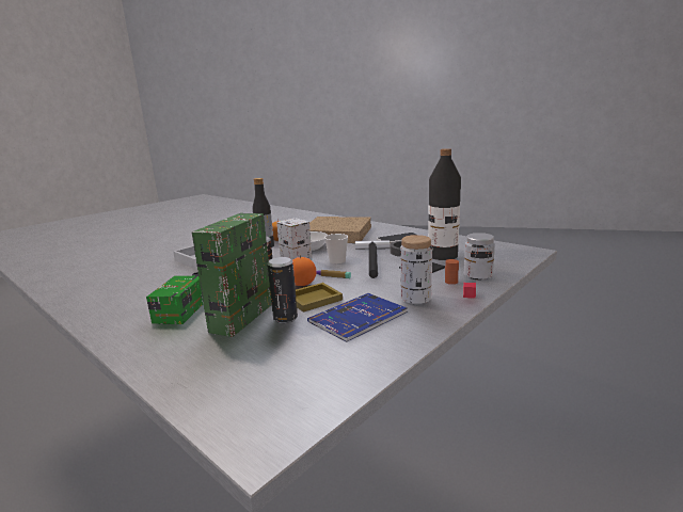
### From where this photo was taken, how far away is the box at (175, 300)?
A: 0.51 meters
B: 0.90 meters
B

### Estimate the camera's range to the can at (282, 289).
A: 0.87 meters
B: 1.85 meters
A

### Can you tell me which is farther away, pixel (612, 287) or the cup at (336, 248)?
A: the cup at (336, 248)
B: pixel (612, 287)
B

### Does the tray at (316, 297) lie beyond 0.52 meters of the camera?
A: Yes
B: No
A

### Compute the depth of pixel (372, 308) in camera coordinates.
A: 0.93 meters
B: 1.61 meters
A

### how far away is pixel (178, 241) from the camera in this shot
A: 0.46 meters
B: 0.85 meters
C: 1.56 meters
C

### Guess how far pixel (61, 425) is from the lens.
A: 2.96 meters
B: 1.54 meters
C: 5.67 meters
B

